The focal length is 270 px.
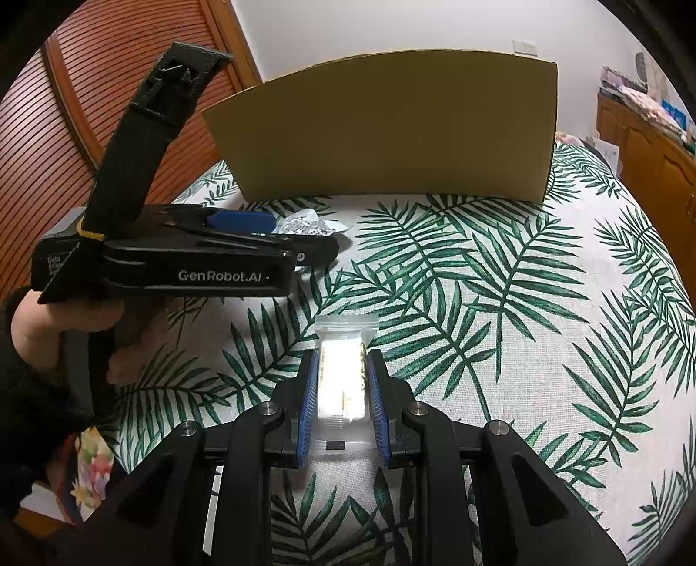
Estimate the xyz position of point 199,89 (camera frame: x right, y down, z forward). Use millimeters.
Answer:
(-58, -81, 75)

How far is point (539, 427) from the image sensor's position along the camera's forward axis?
0.277 ft

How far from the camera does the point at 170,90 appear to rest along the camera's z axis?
0.216 ft

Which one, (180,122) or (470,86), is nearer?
(180,122)

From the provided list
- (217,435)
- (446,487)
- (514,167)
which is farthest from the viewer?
(514,167)

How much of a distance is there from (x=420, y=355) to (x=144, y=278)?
0.127 metres

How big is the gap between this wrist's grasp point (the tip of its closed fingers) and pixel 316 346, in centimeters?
2.2

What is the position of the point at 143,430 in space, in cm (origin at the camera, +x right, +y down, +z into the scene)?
(-13.5, 9.6, 12.6)

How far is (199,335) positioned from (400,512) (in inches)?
6.58

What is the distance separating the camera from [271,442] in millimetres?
68

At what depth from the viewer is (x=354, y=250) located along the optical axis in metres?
0.186

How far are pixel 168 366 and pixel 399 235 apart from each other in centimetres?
19.2

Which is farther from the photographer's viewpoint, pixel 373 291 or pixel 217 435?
pixel 373 291

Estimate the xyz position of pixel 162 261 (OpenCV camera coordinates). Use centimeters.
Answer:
(-6.5, -1.0, 8.2)

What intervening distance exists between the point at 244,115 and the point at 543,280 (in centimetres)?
26.5

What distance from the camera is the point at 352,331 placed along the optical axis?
137mm

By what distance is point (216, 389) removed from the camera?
14.0 cm

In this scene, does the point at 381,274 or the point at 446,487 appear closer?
the point at 446,487

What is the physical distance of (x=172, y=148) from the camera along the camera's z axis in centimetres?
68.1

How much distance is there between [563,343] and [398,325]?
0.096 metres

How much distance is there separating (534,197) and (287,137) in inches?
8.52

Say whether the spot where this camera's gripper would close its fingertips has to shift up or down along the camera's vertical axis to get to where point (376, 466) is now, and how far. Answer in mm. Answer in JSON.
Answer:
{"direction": "down", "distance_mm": 40}

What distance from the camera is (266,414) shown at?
0.248ft

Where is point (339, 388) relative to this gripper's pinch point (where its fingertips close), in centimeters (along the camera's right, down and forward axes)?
(-0.2, 0.7, -1.7)

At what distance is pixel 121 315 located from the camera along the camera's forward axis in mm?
85

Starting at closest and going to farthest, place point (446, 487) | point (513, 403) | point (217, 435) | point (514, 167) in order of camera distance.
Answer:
point (446, 487)
point (217, 435)
point (513, 403)
point (514, 167)

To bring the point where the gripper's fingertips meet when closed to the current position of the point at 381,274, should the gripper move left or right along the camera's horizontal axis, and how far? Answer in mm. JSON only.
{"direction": "right", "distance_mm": 24}
